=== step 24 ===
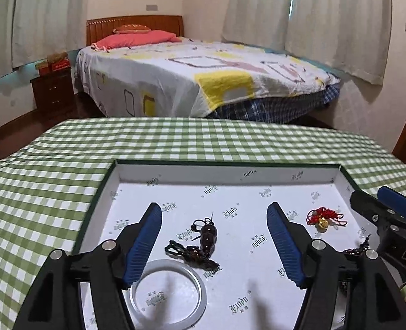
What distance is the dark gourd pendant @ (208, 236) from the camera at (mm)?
~183 millimeters.
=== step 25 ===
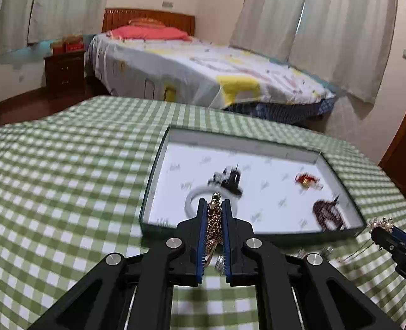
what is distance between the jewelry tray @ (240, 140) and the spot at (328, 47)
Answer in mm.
~1641 millimeters.
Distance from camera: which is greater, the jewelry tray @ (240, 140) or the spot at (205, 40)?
The spot at (205, 40).
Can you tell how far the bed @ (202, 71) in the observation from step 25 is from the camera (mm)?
~613 millimeters.
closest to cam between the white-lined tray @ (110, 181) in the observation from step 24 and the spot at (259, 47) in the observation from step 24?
The white-lined tray @ (110, 181) in the observation from step 24.
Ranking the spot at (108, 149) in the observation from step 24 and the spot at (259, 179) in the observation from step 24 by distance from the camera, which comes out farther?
The spot at (108, 149) in the observation from step 24.
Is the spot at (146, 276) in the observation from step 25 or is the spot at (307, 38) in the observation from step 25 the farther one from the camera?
The spot at (307, 38) in the observation from step 25.
